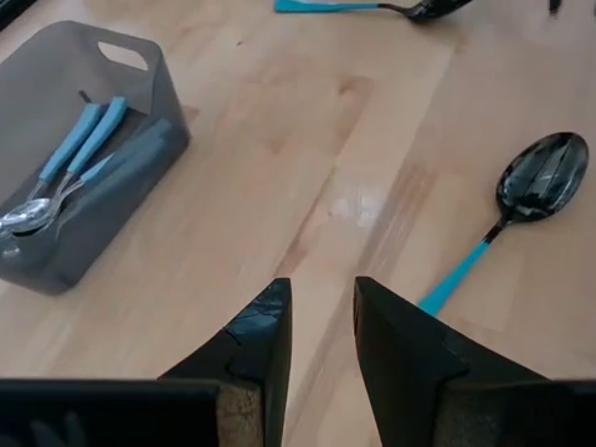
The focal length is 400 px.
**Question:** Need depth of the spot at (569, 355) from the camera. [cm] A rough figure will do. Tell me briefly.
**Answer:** Approximately 23 centimetres.

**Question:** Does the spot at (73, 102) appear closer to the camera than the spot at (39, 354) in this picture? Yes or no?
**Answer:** no

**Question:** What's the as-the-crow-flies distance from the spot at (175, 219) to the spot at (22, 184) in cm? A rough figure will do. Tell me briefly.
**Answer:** Just about 16 centimetres.

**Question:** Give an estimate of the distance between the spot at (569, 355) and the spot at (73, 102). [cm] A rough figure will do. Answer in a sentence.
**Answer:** I'd say 43 centimetres.

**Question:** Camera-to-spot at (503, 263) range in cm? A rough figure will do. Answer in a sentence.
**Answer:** I'd say 26 centimetres.

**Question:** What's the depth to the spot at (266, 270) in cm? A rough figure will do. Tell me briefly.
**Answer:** Around 28 centimetres.

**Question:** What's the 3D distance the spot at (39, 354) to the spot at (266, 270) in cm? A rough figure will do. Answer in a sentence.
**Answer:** The distance is about 17 centimetres.

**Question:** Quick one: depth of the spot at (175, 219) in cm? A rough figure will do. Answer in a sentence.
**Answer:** It's 31 centimetres away.

